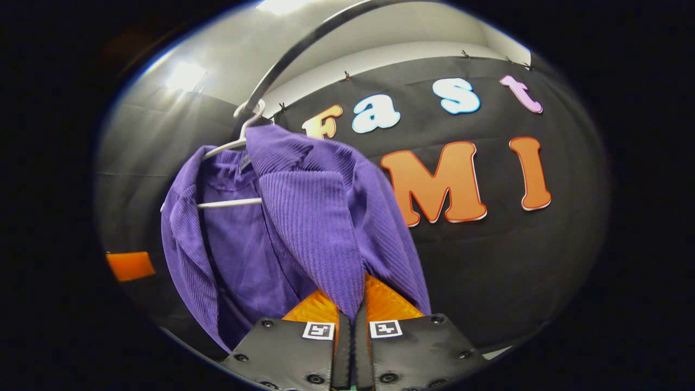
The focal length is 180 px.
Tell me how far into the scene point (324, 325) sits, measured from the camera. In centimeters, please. ~6.5 cm
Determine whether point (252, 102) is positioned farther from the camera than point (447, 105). no
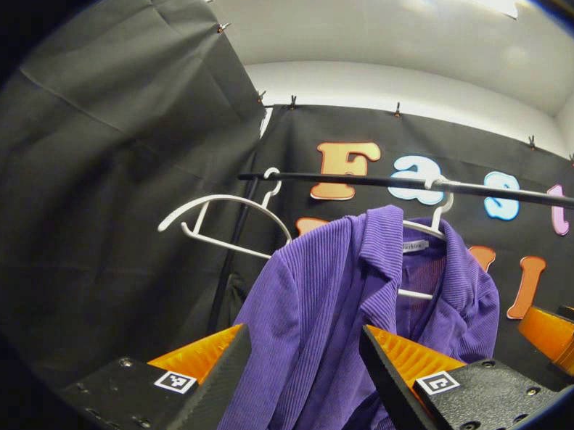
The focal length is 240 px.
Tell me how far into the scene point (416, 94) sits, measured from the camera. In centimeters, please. ~173.6 cm
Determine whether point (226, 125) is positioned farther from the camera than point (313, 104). no
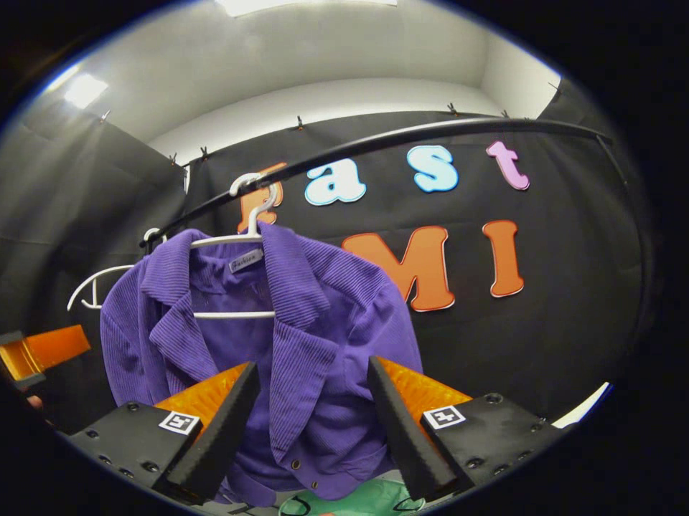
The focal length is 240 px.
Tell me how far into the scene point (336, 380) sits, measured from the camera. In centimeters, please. ~24.8 cm
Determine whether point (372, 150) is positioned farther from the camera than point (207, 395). yes
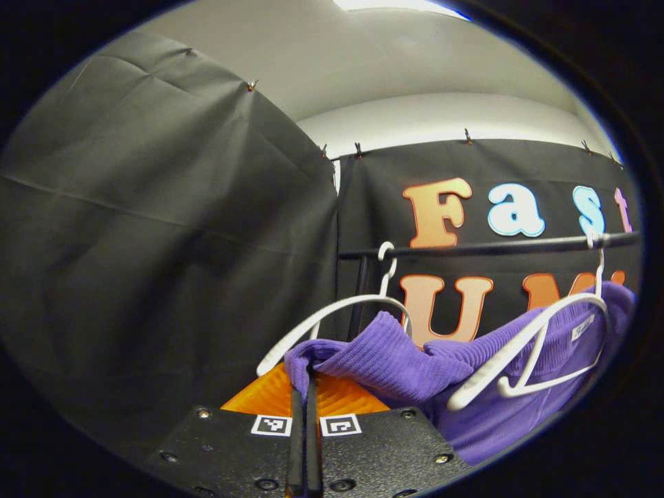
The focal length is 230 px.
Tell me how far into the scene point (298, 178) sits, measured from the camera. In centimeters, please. ~78.9 cm
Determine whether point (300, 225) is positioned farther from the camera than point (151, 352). yes
